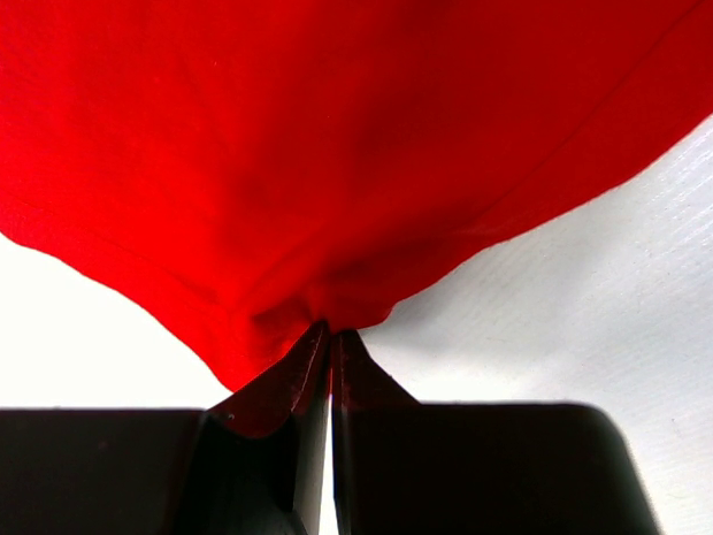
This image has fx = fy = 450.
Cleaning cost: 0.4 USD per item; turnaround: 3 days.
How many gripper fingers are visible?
There are two gripper fingers visible.
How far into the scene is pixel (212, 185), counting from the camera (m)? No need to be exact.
0.12 m.
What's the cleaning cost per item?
0.4 USD
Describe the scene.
A dark two-fingered gripper is at the edge of a piece of red cloth, which is bunched up near its tips. The cloth fills the upper part of the view, and beneath it is a pale, whitish surface.
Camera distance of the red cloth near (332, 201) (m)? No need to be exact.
0.11 m.
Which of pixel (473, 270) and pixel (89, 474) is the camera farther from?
Pixel (473, 270).
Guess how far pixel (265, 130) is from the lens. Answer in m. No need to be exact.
0.11 m.
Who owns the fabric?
Can't tell from the photo.
